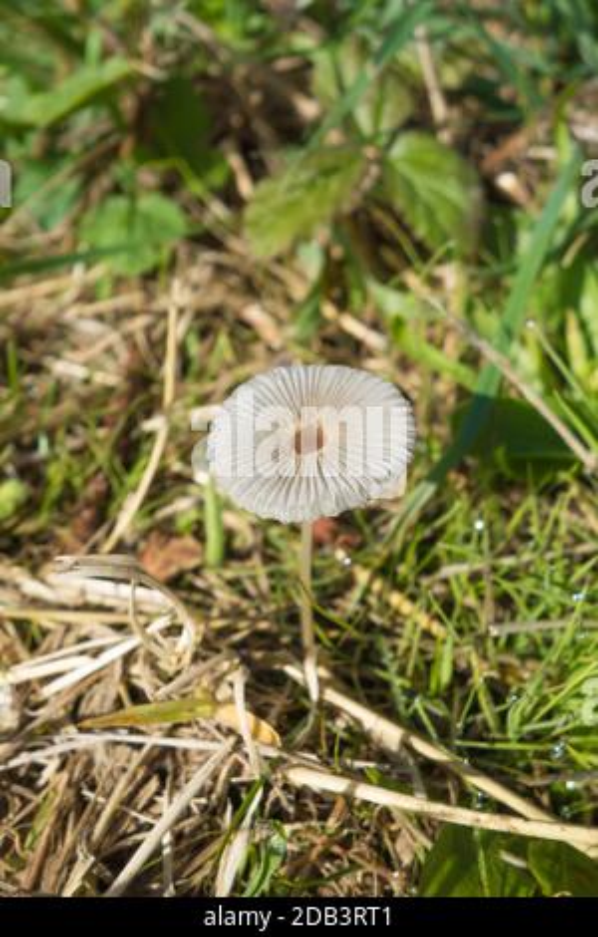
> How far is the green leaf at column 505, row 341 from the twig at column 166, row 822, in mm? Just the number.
93
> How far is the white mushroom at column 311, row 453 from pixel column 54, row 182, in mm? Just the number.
108
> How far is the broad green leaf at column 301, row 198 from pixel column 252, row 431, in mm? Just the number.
72
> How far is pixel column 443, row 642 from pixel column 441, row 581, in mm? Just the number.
11
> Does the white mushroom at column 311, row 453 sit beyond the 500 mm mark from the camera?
no
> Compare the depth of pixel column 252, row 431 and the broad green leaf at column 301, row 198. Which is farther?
broad green leaf at column 301, row 198
